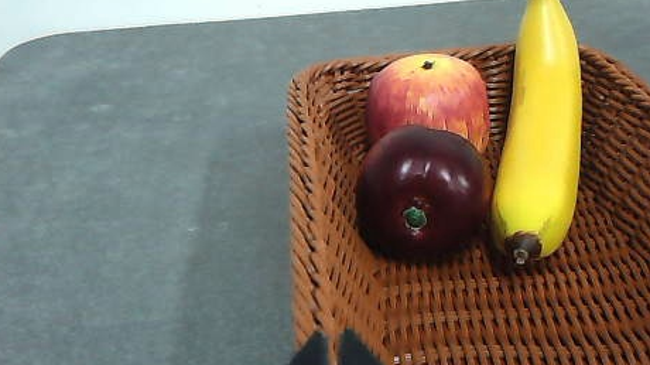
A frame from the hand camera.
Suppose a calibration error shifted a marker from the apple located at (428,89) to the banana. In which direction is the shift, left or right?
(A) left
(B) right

B

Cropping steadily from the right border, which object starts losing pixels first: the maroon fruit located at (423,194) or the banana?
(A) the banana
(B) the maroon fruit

A

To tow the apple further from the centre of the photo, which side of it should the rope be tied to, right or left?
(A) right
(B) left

A

